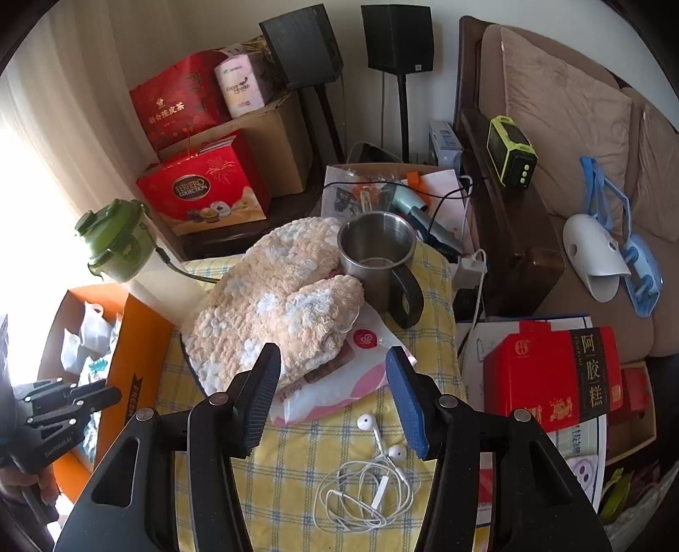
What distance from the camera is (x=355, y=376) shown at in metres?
0.204

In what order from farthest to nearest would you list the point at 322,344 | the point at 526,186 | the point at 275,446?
the point at 526,186
the point at 275,446
the point at 322,344

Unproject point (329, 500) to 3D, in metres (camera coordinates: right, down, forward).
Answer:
(-0.003, 0.189, 0.168)

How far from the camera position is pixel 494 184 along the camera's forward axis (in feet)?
1.263

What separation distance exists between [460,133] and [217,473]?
0.890 metres

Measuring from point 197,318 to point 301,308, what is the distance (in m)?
0.134

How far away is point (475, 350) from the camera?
300mm

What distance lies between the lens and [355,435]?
201mm

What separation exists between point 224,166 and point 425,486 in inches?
25.42

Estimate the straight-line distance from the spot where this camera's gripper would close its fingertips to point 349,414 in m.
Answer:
0.117

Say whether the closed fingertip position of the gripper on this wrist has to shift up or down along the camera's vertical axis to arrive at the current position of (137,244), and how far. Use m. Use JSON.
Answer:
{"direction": "up", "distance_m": 0.069}

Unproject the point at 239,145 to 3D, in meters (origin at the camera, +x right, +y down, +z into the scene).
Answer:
(-0.211, -0.310, 0.508)

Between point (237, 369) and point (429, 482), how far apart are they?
7.67 inches

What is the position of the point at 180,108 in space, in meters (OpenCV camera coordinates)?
(-0.365, -0.415, 0.444)

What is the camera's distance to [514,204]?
0.345 meters

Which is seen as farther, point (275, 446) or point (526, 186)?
point (526, 186)

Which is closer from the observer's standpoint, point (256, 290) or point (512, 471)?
point (512, 471)

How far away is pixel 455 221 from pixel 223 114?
2.048ft

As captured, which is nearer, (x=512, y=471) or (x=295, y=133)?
(x=512, y=471)

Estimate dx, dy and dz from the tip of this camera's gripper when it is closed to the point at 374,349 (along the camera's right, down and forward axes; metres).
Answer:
(0.033, 0.020, 0.082)

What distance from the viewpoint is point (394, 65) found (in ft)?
1.627

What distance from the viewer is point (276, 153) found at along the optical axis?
0.588m

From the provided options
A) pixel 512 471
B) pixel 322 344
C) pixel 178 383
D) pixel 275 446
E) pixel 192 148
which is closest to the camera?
pixel 512 471

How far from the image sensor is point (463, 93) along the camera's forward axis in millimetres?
604

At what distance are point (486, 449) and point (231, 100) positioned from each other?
0.727m

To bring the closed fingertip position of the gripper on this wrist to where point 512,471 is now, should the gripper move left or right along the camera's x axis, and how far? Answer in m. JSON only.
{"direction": "right", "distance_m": 0.046}

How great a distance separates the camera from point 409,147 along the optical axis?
86.6 cm
